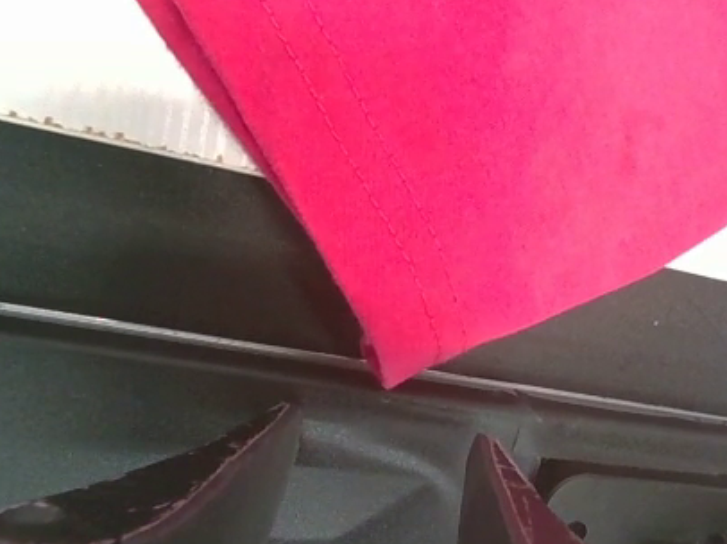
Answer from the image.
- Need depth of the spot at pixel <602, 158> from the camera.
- About 14.4 cm
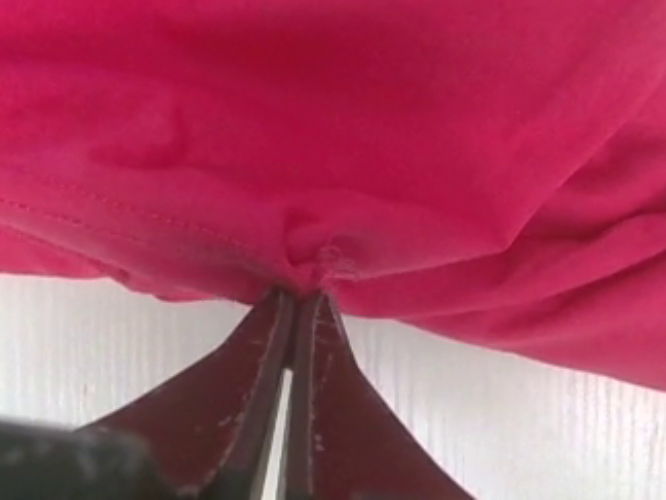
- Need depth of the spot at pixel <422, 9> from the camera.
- About 18.9 cm
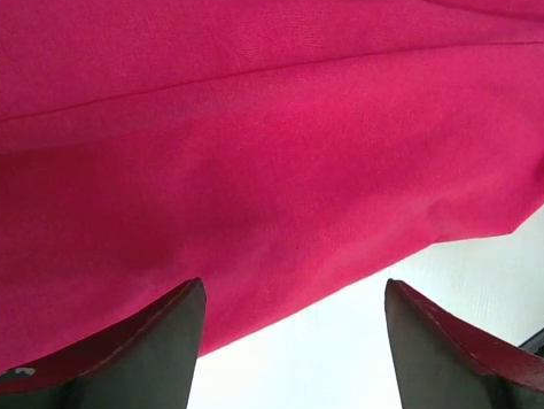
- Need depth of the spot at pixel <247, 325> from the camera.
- About 19.1 cm
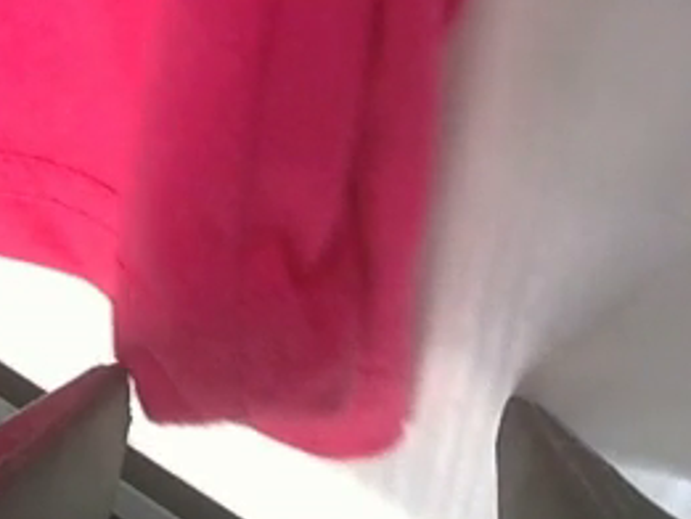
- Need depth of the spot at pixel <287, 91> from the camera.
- About 13.5 cm
